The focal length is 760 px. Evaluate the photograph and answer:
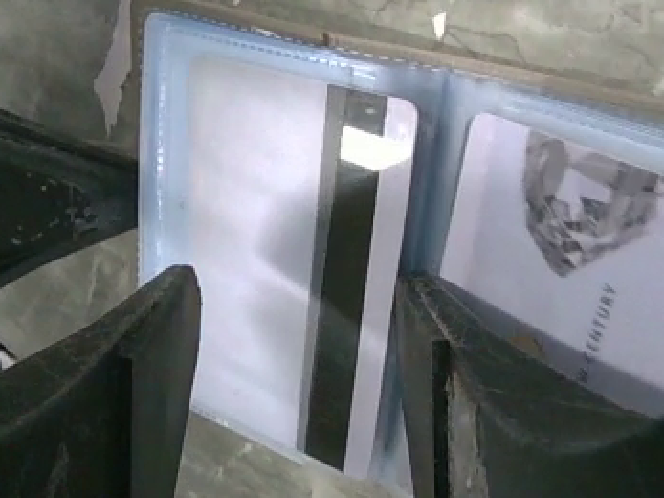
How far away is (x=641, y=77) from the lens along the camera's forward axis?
0.394 feet

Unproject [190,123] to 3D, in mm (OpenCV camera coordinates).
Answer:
(-31, -27, 161)

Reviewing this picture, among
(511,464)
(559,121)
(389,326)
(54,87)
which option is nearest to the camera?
(511,464)

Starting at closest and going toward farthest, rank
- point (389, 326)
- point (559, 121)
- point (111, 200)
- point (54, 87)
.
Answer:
1. point (559, 121)
2. point (389, 326)
3. point (111, 200)
4. point (54, 87)

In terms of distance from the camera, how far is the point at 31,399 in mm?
85

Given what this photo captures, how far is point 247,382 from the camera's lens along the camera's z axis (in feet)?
0.582

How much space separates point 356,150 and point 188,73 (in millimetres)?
42

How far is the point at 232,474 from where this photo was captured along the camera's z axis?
0.699 ft

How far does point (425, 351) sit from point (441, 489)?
1.9 centimetres

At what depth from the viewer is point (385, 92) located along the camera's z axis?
137 millimetres

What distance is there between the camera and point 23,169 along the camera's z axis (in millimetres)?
161

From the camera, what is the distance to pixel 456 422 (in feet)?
0.289

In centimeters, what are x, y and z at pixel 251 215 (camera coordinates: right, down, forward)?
(-1.7, -0.7, 16.1)

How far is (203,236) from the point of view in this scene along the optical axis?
0.556 ft

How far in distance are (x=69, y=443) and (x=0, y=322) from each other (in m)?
0.206

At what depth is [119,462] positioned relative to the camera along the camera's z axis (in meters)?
0.099

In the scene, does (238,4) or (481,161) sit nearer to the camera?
(481,161)

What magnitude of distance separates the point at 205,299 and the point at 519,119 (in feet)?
0.279

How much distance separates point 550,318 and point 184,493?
14.0 cm

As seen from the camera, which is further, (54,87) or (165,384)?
(54,87)

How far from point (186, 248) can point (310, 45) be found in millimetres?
55

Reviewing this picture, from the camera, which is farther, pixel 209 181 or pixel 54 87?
pixel 54 87

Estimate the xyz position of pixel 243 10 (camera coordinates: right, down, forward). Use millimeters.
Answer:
(-19, -53, 162)
